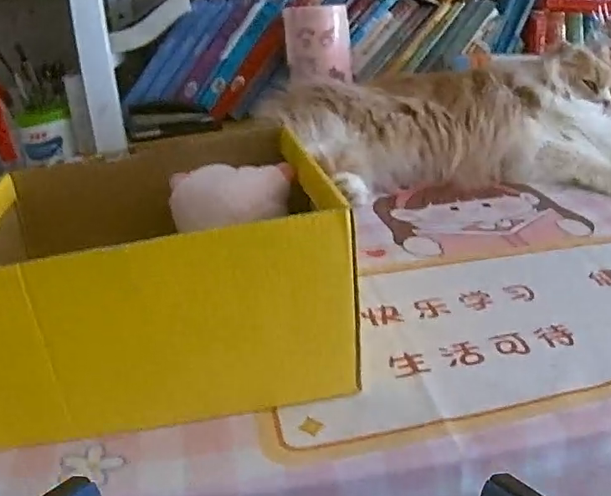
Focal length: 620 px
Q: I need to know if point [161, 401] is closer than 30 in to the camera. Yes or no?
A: yes
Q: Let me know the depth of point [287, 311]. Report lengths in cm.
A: 32.8 cm
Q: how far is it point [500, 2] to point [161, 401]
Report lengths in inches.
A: 32.4 in
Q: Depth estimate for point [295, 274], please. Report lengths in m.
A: 0.320 m
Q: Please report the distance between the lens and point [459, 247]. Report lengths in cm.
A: 54.1 cm
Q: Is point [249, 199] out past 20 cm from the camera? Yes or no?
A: yes
